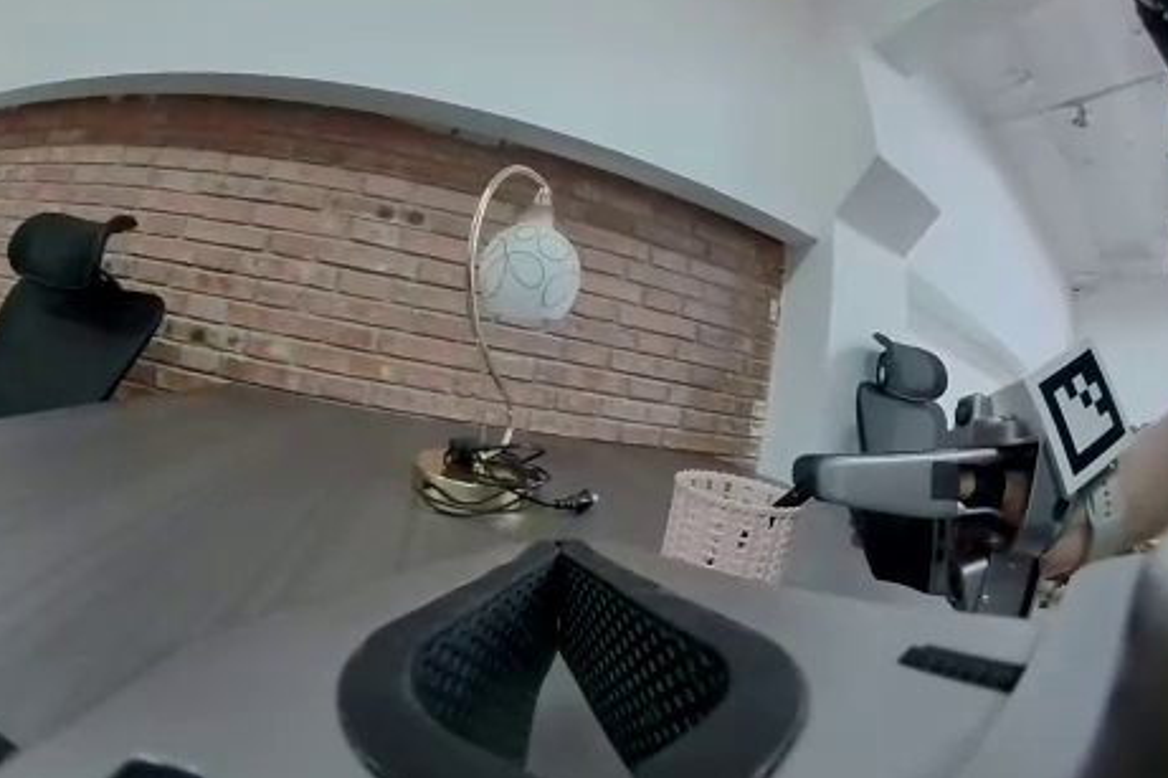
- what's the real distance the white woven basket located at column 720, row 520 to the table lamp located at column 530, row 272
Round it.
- About 32 centimetres
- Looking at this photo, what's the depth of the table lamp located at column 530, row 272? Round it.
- About 44 centimetres
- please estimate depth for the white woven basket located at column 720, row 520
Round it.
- About 21 centimetres
